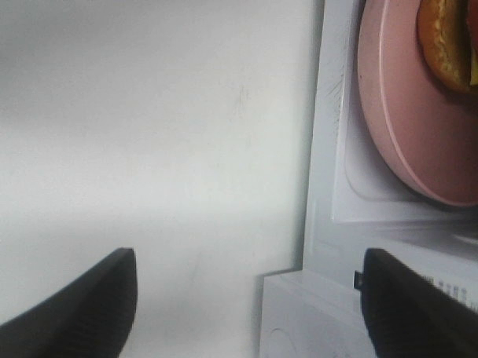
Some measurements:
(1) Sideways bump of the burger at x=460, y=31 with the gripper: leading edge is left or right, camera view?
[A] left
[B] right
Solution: [B]
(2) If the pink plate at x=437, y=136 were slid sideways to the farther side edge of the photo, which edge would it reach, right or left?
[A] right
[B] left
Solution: [B]
